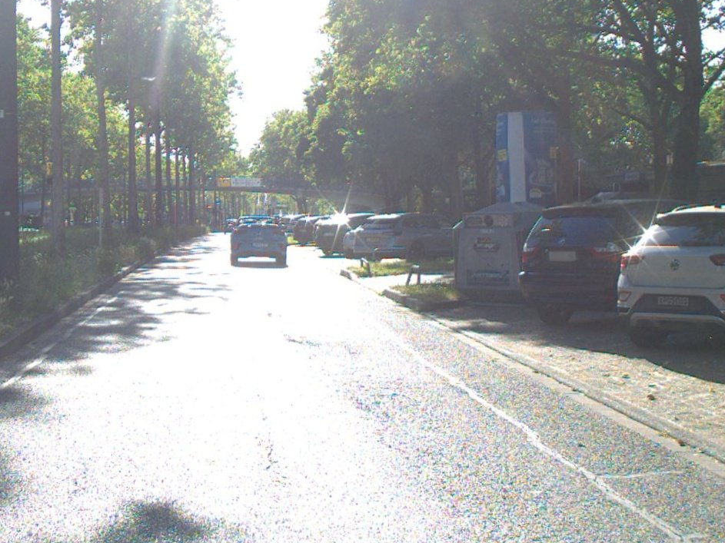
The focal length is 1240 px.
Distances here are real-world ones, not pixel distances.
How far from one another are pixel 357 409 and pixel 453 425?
93 cm

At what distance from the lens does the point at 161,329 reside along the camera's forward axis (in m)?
16.8

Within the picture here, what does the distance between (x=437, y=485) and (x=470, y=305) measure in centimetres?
1397

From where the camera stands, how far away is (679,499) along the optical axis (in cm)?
721

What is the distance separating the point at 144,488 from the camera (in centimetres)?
710

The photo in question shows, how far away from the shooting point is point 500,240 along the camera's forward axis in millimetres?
20683

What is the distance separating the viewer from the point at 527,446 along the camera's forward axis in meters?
8.71

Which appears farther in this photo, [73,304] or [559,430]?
[73,304]

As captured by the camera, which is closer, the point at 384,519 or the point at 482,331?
the point at 384,519

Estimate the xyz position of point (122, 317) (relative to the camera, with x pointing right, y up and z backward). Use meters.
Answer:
(-3.66, -0.68, -18.75)

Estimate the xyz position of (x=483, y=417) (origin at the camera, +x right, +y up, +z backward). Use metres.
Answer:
(0.94, -1.09, -9.90)

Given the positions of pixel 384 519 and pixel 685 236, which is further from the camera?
pixel 685 236

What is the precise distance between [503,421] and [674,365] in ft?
12.6

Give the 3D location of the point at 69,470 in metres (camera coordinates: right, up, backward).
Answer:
(-1.79, -1.16, -7.54)

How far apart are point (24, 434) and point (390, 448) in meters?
2.60

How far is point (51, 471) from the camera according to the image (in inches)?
293

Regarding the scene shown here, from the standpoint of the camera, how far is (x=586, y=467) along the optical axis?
8037 millimetres

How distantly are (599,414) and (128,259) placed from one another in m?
24.9

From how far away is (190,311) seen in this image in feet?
64.9

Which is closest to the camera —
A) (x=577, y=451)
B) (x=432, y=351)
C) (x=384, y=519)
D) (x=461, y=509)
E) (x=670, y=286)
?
(x=384, y=519)

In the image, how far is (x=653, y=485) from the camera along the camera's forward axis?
7.57m

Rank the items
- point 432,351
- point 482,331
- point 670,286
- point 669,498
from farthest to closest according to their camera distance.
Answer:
point 482,331 → point 432,351 → point 670,286 → point 669,498

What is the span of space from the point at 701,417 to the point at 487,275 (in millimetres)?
10852
